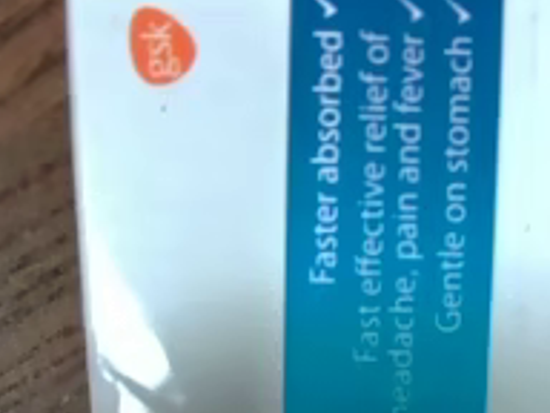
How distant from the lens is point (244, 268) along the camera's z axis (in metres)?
0.07

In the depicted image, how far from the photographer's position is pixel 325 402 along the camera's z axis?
0.217ft

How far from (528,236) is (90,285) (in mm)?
31

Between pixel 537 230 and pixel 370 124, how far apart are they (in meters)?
0.01

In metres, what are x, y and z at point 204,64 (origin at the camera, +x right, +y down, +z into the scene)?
(-0.004, -0.010, 0.065)

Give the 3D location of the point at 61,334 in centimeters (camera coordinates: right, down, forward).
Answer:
(-2.0, 1.3, 9.5)

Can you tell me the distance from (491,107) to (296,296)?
0.062ft

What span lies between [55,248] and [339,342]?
38mm

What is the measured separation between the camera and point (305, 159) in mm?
65

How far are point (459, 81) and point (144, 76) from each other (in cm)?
2.1

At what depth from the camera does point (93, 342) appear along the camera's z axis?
6.9 centimetres

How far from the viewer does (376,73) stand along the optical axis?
0.06 metres

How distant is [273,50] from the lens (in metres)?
0.06

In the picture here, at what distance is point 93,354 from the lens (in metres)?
0.07

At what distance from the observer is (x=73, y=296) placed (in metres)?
0.09

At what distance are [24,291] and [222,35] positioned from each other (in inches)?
1.62

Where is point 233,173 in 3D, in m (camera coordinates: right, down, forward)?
(-0.003, -0.002, 0.066)

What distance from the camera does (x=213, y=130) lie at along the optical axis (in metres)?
0.07
